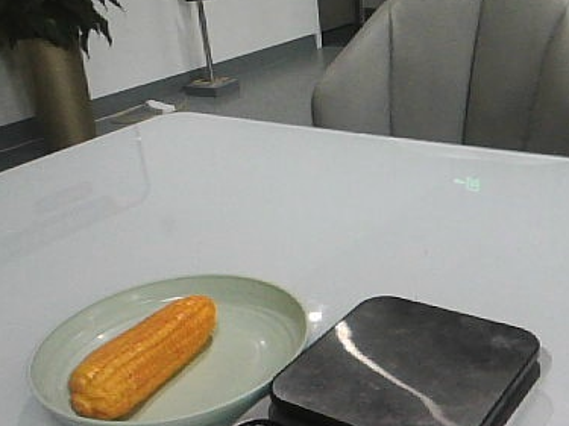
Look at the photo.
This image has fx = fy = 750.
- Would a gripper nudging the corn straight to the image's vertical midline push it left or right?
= right
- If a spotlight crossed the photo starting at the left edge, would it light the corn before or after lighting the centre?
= before
